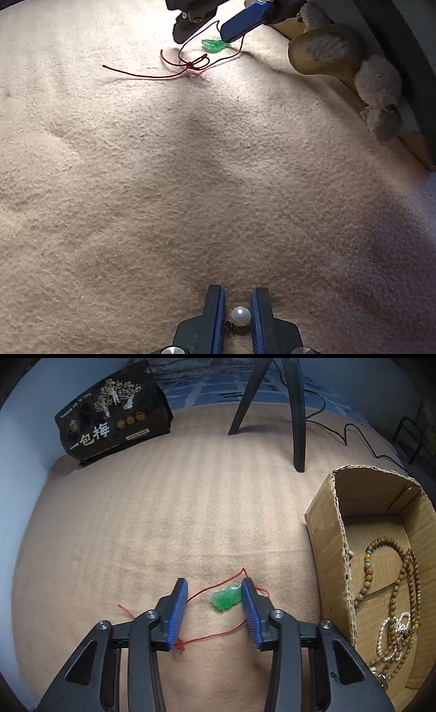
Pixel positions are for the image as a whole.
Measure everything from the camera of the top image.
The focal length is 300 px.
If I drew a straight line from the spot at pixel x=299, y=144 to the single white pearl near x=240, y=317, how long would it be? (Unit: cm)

Roughly 10.6 cm in a straight line.

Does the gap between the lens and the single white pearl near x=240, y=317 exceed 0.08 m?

Yes

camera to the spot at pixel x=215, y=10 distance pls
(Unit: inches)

About 7.0 in.

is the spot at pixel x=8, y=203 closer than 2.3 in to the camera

No

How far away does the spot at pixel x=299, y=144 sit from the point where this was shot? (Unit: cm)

It's about 17.4 cm away.

